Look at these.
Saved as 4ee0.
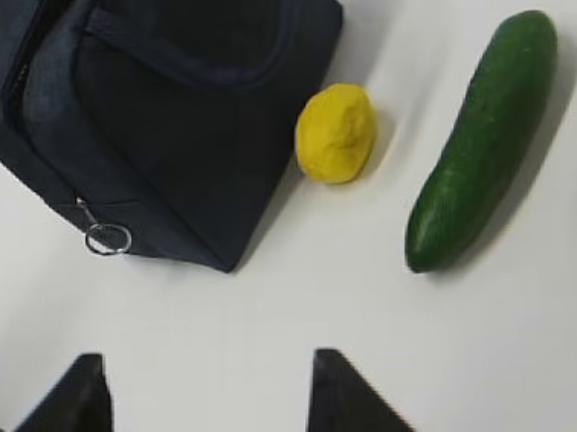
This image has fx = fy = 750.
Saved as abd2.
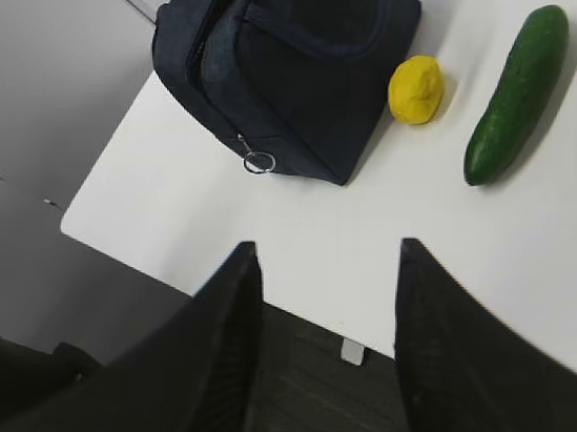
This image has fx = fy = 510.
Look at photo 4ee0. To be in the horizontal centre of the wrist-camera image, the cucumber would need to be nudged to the left.
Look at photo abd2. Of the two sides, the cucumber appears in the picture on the right.
